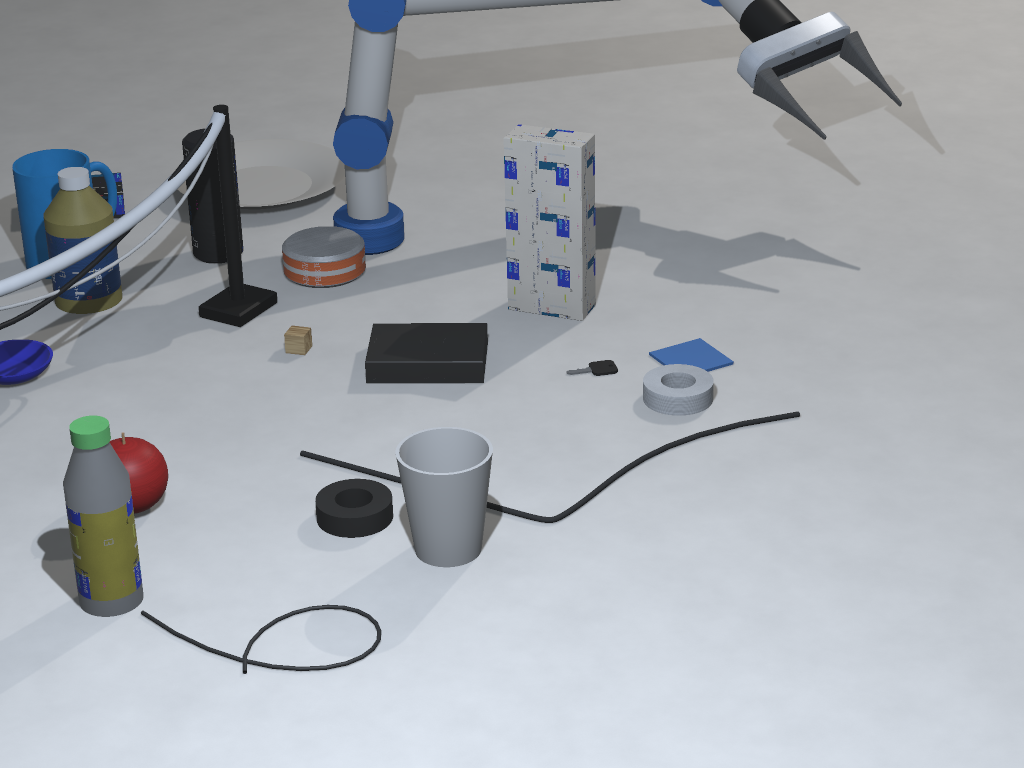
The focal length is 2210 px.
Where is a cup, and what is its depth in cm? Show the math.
Pixel: (446, 492)
Edge pixels: (444, 427), (444, 566)
Apparent size = 566 - 427 = 139 px
Actual size ≈ 11.3 cm
Distance = focal length * actual size / apparent size = 2210 * 11.3 / 139 = 179.7 cm
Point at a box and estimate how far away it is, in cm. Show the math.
Pixel: (427, 353)
Edge pixels: (367, 353), (486, 353)
Apparent size = 486 - 367 = 119 px
Actual size ≈ 11.2 cm
Distance = focal length * actual size / apparent size = 2210 * 11.2 / 119 = 208.0 cm
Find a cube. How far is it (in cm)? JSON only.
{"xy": [298, 340], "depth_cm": 211.6}
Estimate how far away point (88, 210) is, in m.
2.175
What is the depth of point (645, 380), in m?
2.020
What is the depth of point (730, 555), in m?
1.790
